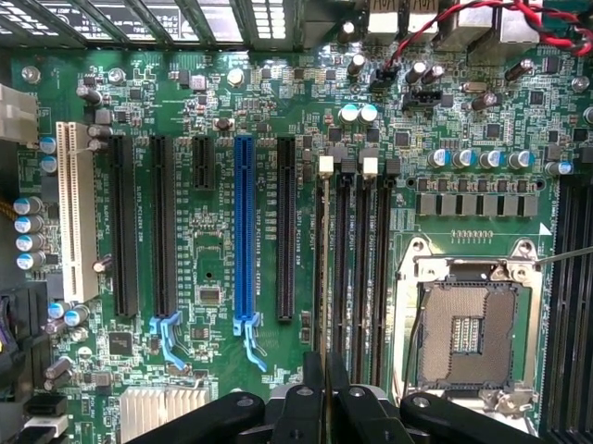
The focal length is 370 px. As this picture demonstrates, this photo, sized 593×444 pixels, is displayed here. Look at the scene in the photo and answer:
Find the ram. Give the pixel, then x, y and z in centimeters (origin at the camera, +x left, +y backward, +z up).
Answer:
[321, 277], at (-1.4, -18.9, -2.7)

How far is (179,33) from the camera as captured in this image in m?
0.172

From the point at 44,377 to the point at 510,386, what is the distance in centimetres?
24.6

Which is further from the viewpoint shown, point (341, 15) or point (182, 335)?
point (182, 335)

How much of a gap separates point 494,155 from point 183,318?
177 mm

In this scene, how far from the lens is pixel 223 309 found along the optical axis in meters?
0.191

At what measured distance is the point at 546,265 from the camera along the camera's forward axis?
7.47 inches

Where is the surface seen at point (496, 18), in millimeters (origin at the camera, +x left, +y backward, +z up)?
(-84, -151, 87)

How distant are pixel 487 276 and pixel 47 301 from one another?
231 mm

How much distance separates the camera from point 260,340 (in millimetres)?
193

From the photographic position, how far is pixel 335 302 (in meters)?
0.190

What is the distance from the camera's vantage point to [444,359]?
192mm

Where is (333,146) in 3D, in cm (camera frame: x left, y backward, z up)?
(-1.9, -18.4, 4.0)

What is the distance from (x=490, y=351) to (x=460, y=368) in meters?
0.019

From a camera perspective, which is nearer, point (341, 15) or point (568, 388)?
point (341, 15)

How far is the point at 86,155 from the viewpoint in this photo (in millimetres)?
175

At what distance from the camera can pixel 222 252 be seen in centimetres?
18.9
